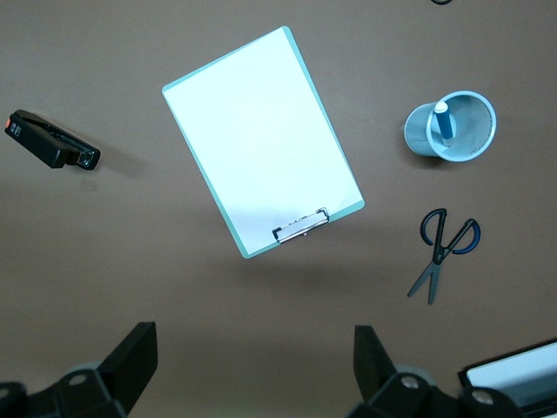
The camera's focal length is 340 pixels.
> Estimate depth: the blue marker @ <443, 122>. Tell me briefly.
The blue marker @ <443, 122> sits about 0.445 m away.
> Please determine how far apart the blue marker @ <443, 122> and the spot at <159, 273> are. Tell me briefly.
Best guess: 0.502 m.
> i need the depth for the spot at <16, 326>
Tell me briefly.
0.607 m or so.
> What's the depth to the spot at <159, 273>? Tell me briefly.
The spot at <159, 273> sits about 0.583 m away.
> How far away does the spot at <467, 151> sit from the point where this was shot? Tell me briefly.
I'd estimate 0.461 m.
